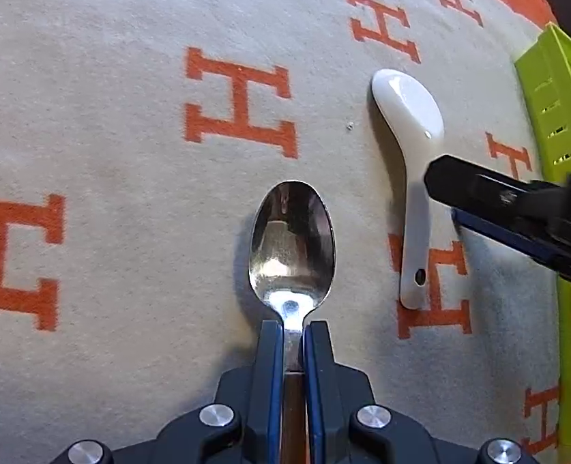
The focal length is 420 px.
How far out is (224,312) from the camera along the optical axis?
0.144 metres

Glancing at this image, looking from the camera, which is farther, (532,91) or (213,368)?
(532,91)

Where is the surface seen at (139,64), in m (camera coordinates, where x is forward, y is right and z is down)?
(0.154, -0.059, -0.068)

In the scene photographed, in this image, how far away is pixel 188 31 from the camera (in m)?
0.167

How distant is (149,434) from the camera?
12.2 centimetres

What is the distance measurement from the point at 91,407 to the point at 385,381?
113 millimetres

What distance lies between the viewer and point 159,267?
13.9 cm

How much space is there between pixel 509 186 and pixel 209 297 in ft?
0.378

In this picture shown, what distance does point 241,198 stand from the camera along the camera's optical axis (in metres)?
0.157

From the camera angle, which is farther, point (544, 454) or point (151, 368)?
point (544, 454)

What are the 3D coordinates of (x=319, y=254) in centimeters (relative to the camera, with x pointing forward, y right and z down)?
(13.6, 1.1, 0.7)

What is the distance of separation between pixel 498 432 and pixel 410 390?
0.069 metres

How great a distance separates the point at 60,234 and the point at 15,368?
4.8cm

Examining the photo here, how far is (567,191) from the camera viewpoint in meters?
0.103

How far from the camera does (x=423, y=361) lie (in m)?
0.171

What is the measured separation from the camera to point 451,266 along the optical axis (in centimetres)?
19.2

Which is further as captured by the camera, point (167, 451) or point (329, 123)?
point (329, 123)
